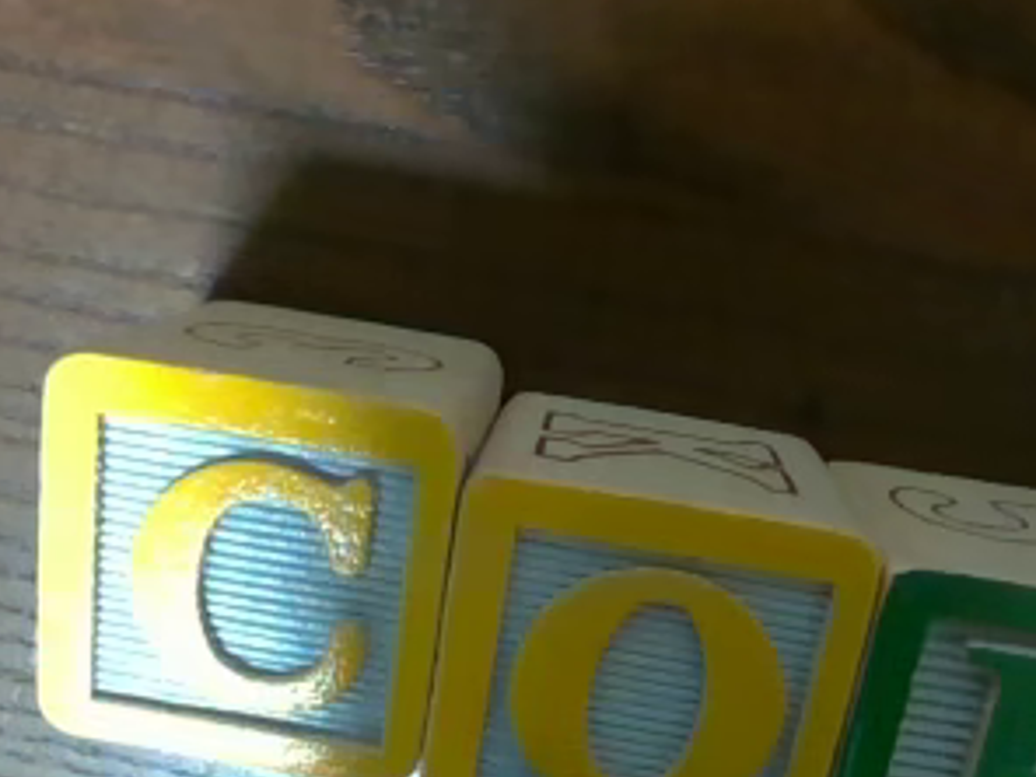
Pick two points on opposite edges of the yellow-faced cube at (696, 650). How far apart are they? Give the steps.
Actual size: about 2.9 cm
Opposite edges: (451, 607), (850, 678)
Size in pixels = sqrt((850 - 451)^2 + (678 - 607)^2) = 405 px
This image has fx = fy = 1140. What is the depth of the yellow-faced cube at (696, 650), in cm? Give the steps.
Distance from the camera = focal length * actual size / size in pixels = 1140 * 2.9 / 405 = 8.2 cm
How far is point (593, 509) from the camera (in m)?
0.077
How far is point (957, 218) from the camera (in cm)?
9.9
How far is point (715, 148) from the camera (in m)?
0.099
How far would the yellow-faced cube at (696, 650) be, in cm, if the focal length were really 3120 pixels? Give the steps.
Distance from the camera = focal length * actual size / size in pixels = 3120 * 2.9 / 405 = 22.3 cm
